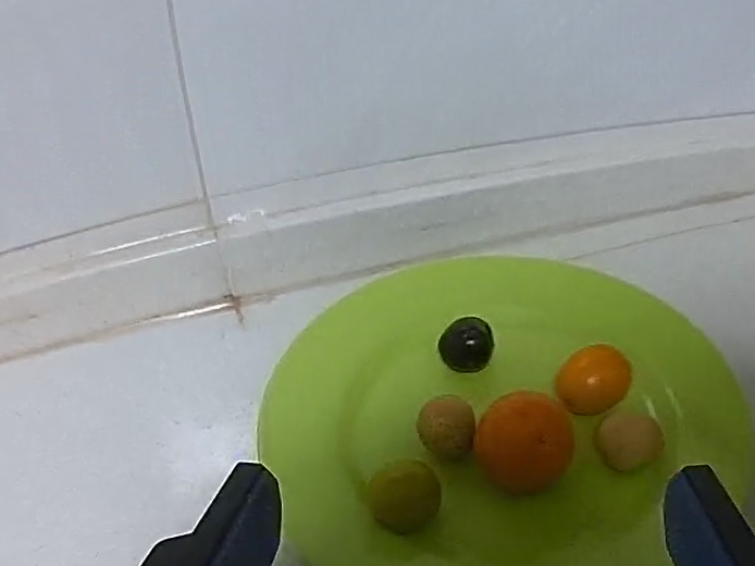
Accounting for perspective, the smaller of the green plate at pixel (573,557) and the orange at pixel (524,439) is the orange.
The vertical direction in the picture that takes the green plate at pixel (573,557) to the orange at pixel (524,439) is up.
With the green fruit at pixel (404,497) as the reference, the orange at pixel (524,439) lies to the right in the picture.
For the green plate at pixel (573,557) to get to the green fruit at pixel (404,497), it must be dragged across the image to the left.
